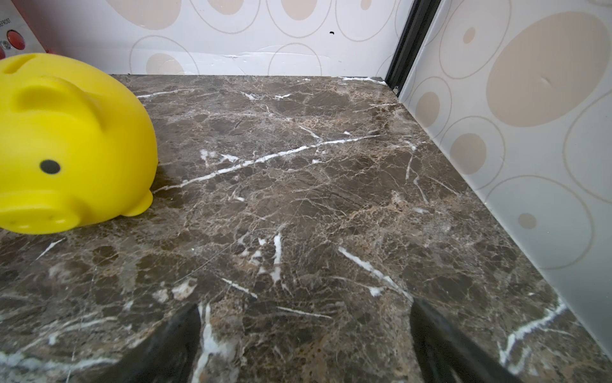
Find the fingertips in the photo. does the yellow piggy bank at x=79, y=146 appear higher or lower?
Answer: Higher
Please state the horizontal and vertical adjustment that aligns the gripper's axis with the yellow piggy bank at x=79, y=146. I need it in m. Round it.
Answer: 0.13 meters left / 0.05 meters up
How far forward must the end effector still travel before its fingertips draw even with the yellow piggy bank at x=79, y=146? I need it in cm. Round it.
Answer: About 6 centimeters
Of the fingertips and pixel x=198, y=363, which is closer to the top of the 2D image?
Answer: The fingertips
